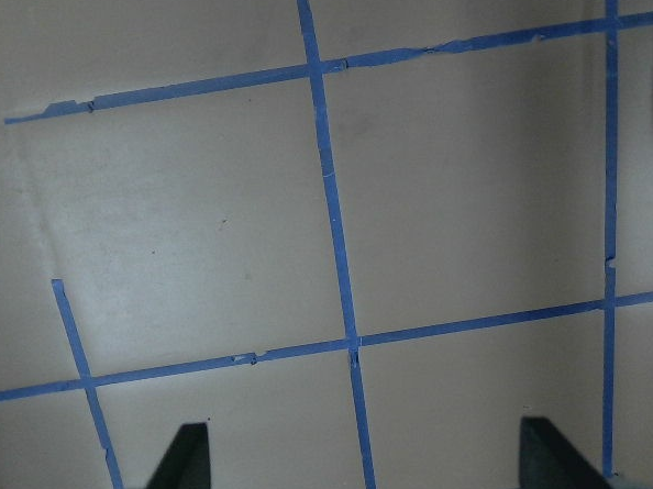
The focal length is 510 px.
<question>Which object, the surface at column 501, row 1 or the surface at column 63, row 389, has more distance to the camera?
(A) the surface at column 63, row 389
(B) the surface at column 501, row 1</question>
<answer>A</answer>
